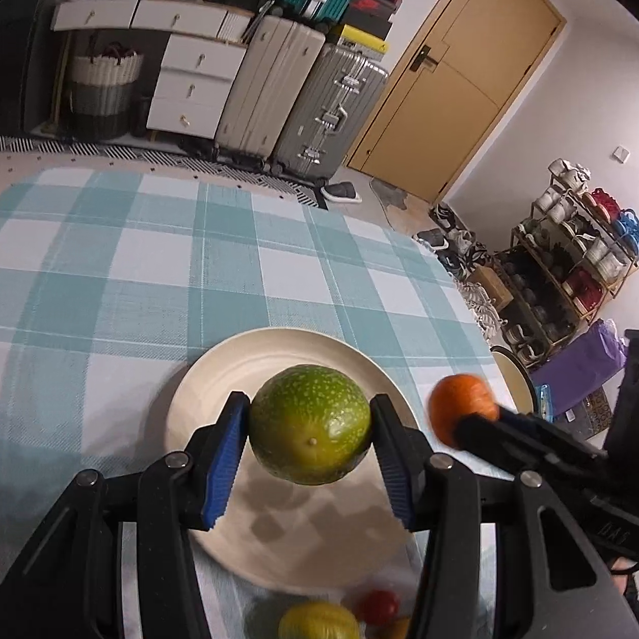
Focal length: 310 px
How wide must the gripper open to fit around the speckled green fruit near <310, 425>? In centimetres, please.
Answer:
4.3 centimeters
Which is nearer to the camera, would you say: the speckled green fruit near <310, 425> or the cream plate near <215, 387>?
Answer:
The speckled green fruit
